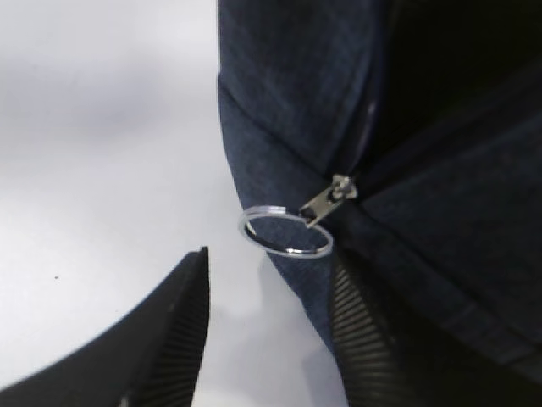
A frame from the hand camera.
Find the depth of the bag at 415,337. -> 3 inches
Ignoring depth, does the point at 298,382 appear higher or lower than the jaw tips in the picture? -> lower
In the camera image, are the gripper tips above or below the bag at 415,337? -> above
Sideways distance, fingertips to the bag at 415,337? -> right: 1 inch
